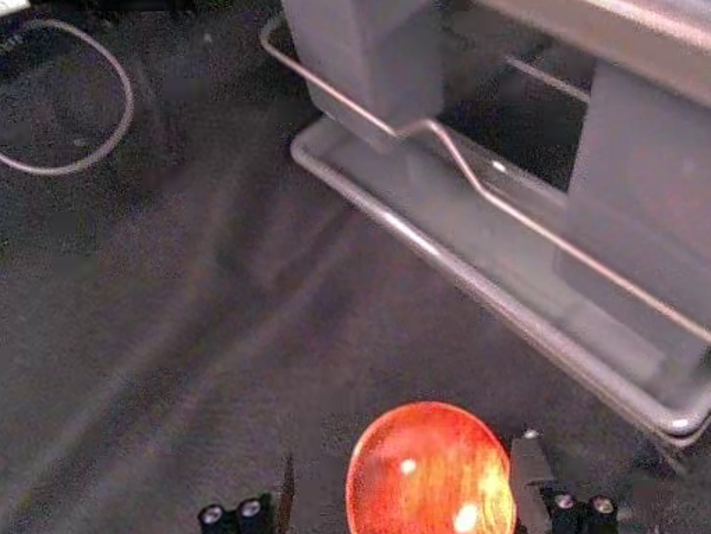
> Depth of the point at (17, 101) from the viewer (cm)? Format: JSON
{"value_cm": 38}
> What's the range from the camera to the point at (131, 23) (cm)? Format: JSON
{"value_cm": 42}
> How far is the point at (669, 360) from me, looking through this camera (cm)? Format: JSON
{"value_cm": 21}
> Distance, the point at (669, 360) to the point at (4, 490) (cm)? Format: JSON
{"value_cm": 30}
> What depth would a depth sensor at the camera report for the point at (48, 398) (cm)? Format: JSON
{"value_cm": 27}
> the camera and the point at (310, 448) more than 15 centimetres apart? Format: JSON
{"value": true}
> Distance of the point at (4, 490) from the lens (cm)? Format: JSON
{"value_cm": 26}
